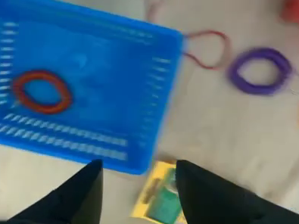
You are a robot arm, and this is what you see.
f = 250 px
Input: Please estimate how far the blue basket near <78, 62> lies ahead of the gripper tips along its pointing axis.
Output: Roughly 14.1 centimetres ahead of the tips.
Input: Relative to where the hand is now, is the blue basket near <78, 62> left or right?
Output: For the blue basket near <78, 62>, it's left.
